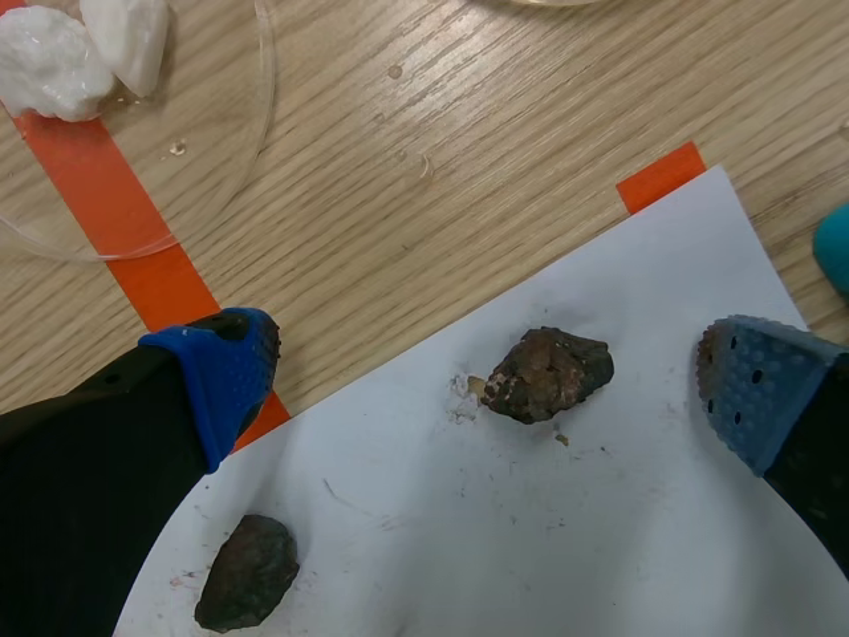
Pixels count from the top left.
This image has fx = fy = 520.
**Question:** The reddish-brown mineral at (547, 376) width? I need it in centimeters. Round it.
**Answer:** 2 cm

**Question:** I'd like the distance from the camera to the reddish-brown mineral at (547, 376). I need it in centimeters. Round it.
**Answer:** 11 cm

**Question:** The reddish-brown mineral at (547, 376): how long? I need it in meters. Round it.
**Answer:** 0.03 m

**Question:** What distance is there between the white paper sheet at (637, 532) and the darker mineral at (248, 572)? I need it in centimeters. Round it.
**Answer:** 9 cm

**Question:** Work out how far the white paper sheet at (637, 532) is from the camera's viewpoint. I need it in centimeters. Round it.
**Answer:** 13 cm

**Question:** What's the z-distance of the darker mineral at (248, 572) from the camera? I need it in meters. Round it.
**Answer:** 0.12 m

